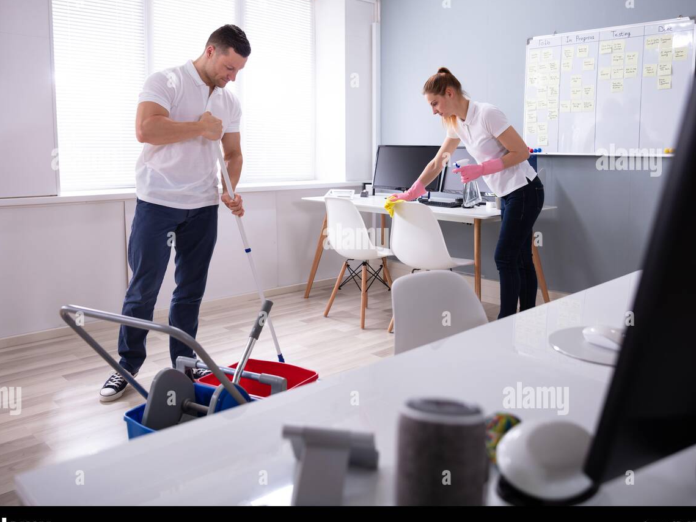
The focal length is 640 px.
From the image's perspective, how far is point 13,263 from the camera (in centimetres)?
341

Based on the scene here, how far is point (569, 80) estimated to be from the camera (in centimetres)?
399

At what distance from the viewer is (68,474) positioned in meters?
0.73

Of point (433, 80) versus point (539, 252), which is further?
point (539, 252)

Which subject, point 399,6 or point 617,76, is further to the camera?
point 399,6

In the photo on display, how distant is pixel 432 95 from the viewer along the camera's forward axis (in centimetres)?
305

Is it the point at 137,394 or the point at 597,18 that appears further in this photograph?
the point at 597,18

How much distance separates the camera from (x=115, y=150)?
4.12 m

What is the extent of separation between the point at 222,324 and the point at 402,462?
11.3 feet

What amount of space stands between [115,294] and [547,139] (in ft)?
9.45

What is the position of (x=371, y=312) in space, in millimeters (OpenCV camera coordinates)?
(160, 342, 4280)

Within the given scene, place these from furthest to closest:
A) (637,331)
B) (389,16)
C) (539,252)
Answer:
(389,16) → (539,252) → (637,331)

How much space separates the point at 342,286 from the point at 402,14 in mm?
2153

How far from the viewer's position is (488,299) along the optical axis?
4.57 m

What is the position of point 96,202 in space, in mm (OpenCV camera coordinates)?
(-1442, -338, 3696)

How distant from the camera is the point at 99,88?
400 cm

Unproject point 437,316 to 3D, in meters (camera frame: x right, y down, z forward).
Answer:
(0.23, 0.14, 1.63)

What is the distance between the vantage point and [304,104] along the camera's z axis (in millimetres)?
5246

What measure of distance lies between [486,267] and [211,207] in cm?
243

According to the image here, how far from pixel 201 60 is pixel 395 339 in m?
1.68

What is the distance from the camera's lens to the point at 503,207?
3.28 m

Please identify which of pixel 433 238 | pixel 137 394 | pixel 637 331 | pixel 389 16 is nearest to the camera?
pixel 637 331

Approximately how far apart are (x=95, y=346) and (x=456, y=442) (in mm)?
971
